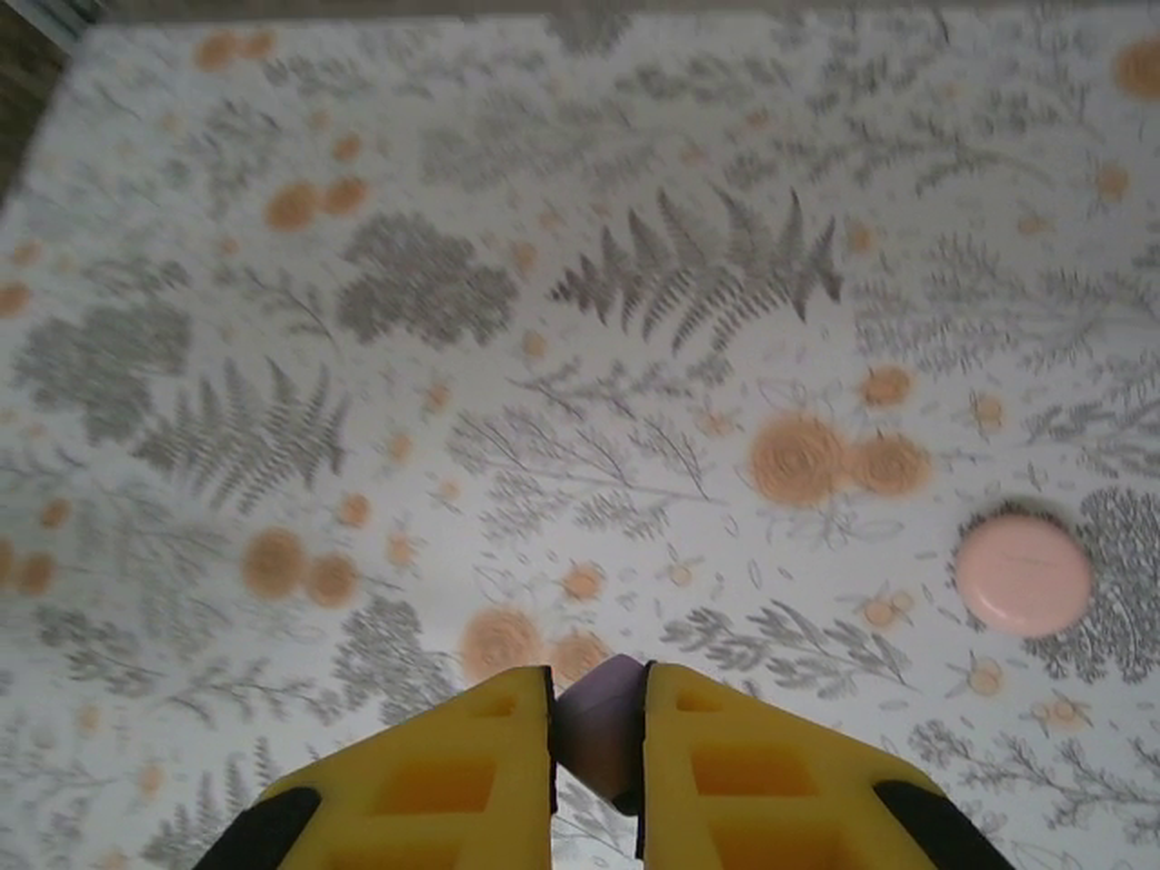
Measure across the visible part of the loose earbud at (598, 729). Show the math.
True size: about 1.6 cm
Edge pixels: (594, 790), (604, 662)
Apparent size = sqrt((604 - 594)^2 + (790 - 662)^2) = 128 px
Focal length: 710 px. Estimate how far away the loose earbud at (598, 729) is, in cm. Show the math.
Distance = focal length * true size / apparent size = 710 * 1.6 / 128 = 8.9 cm
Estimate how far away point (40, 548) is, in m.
0.449
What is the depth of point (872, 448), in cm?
33.3
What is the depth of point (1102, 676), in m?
0.284
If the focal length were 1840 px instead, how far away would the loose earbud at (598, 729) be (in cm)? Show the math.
Distance = focal length * true size / apparent size = 1840 * 1.6 / 128 = 23.0 cm
